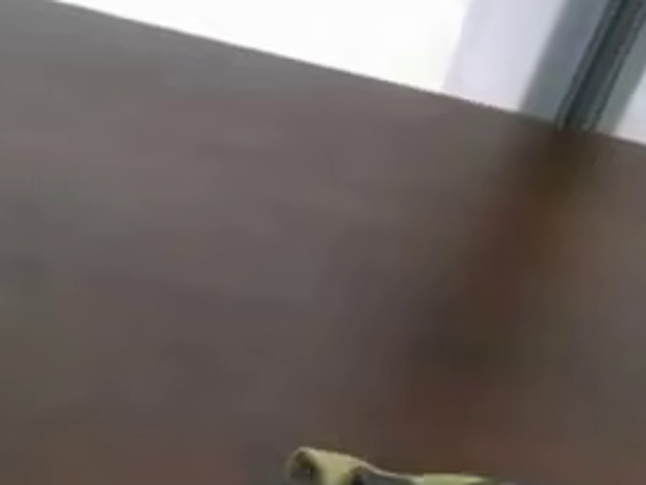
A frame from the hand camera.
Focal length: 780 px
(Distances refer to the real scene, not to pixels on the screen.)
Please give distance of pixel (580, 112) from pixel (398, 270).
39.6 cm.

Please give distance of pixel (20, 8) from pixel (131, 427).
37.0 cm.

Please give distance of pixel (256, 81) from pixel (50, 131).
15.3 cm.

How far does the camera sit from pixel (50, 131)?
40.4 cm.

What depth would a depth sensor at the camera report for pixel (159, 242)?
34.8 cm.

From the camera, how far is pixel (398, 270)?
37.2 cm.

